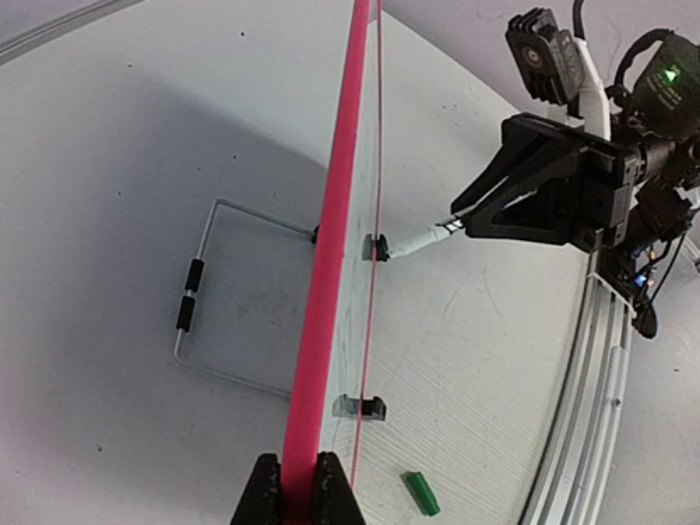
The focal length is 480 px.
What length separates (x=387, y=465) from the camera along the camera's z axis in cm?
36.5

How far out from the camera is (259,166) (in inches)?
18.11

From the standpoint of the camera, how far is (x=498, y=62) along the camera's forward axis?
0.754 m

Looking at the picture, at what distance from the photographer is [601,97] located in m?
0.249

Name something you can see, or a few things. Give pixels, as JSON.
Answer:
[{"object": "wire stand", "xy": [186, 313]}]

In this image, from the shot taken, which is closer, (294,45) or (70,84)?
(70,84)

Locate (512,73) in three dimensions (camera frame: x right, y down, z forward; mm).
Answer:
(290, -324, 756)

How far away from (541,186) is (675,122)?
0.112m

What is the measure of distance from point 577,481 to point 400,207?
351 mm

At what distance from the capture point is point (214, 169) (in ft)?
1.428

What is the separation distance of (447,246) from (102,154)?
14.43 inches

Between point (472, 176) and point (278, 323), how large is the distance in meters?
0.345

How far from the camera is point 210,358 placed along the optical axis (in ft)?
1.142

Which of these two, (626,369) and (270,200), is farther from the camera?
(626,369)

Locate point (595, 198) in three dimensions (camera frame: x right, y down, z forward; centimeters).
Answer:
(15.1, -3.6, 26.4)

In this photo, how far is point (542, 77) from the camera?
0.246m

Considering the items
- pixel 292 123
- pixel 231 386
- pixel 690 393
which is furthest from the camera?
pixel 690 393

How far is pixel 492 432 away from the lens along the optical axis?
421mm
